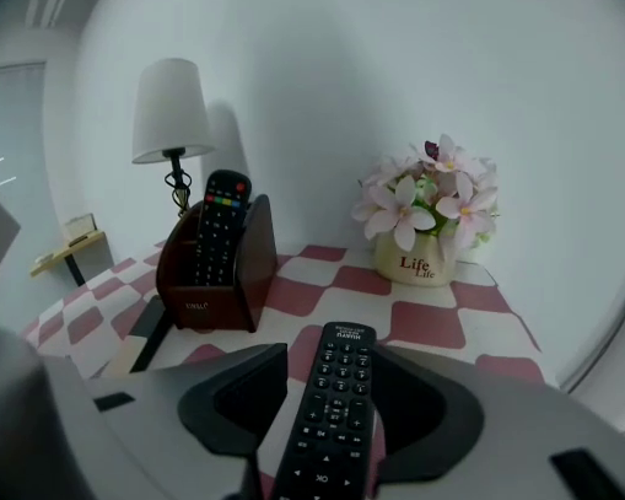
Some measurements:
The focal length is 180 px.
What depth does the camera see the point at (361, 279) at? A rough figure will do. The point at (361, 279) sits 27 cm from the camera.
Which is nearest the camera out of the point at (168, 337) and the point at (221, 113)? Weighing the point at (168, 337) against the point at (221, 113) for camera distance, the nearer is the point at (168, 337).
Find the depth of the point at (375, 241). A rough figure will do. Along the camera's viewing axis, the point at (375, 241) is 34 cm out.
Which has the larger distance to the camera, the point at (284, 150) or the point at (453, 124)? Of the two, the point at (284, 150) and the point at (453, 124), the farther is the point at (284, 150).
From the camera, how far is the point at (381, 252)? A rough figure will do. Judging by eye, the point at (381, 252) is 26 cm from the camera.
